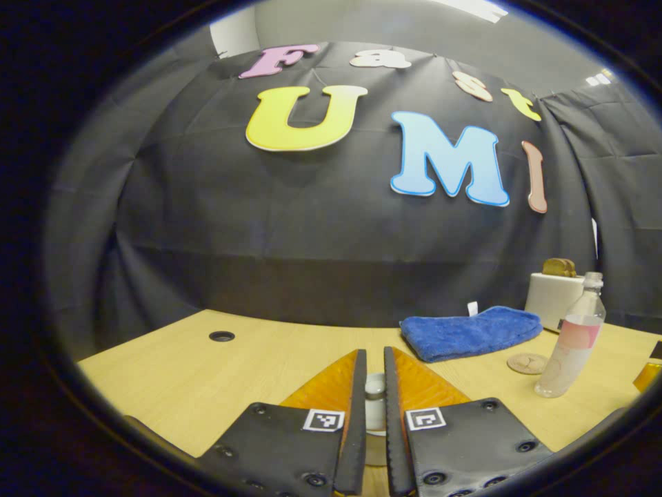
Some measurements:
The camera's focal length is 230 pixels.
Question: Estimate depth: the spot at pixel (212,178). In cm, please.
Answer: 53.7 cm

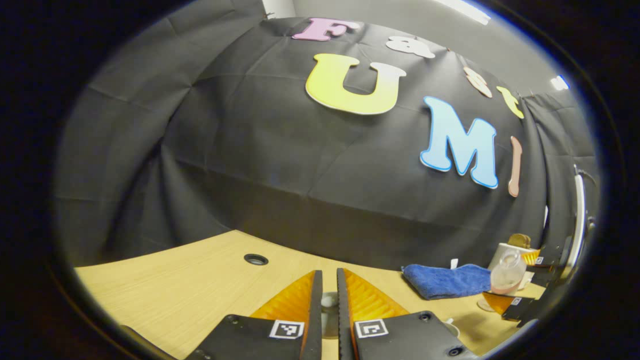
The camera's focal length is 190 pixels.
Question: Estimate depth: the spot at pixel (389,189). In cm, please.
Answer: 50.8 cm

